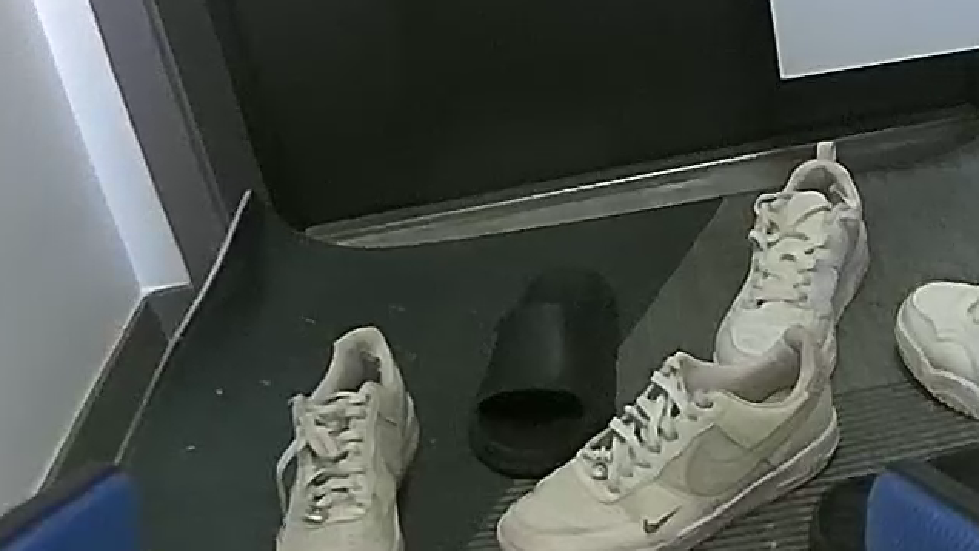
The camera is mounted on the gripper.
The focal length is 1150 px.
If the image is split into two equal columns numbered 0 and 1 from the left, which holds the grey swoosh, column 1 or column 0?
Column 1
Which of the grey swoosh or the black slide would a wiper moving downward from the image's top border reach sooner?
The black slide
